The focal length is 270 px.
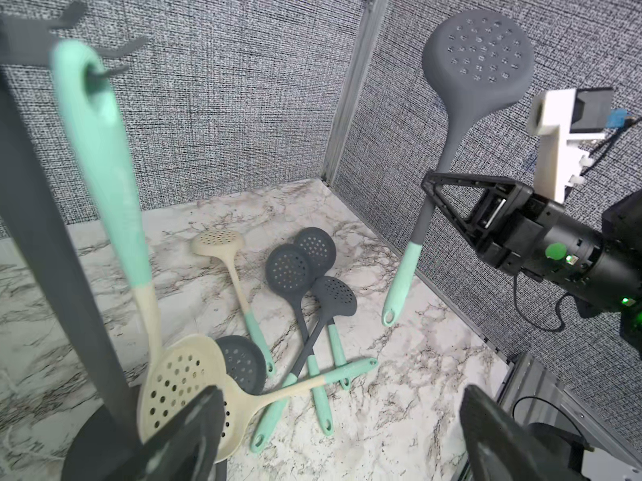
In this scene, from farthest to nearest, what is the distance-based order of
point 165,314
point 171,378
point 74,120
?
point 165,314 > point 171,378 > point 74,120

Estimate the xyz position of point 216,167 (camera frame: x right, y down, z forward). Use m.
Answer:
(-0.245, -0.162, 0.660)

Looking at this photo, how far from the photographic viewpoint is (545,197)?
0.740 feet

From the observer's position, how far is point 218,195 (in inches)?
27.17

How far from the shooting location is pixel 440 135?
0.609 meters

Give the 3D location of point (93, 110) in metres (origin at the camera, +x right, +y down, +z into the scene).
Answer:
(-0.075, -0.040, 0.095)

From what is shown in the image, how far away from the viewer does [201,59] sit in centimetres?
51.6

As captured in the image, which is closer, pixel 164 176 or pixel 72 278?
pixel 72 278

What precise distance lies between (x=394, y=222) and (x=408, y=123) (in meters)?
0.248

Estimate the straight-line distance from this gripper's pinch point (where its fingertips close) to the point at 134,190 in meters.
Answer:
0.115

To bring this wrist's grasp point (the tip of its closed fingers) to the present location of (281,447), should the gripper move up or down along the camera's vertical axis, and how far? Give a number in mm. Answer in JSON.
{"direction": "down", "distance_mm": 211}

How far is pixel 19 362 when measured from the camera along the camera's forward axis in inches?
14.23

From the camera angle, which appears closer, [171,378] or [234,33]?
[171,378]

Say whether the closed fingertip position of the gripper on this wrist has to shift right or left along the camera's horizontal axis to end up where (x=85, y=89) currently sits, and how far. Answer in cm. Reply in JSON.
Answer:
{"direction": "left", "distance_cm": 8.1}

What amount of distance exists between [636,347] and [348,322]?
1.265ft

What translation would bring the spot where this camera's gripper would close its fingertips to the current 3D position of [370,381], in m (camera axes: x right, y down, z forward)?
(0.080, 0.176, 0.361)

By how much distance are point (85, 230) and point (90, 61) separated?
0.553 m

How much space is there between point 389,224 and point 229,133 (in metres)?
0.478

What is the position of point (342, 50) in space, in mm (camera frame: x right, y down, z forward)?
(56, -443, 675)

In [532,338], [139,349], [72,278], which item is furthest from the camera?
[532,338]

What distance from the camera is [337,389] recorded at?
0.432m

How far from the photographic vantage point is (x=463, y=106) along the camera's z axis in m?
0.237

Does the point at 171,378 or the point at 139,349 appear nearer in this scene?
the point at 171,378

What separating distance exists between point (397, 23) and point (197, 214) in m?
0.610

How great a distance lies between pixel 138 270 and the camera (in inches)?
5.49

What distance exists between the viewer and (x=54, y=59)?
0.275ft

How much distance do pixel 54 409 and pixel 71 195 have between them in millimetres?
342
